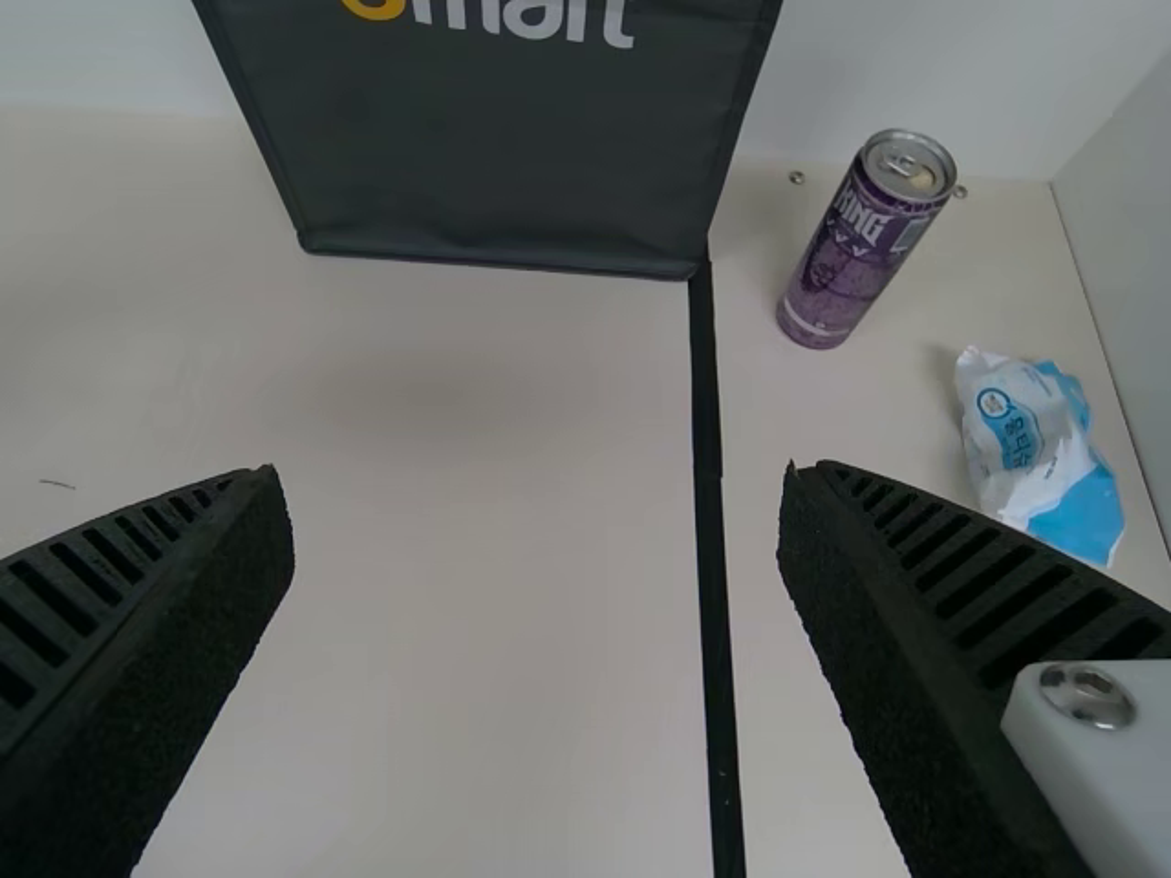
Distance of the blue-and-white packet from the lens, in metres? Close to 0.445 metres.
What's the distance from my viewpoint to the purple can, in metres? It's 0.424 metres away.
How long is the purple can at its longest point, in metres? I'd say 0.154 metres.
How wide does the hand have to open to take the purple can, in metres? My estimate is 0.055 metres.
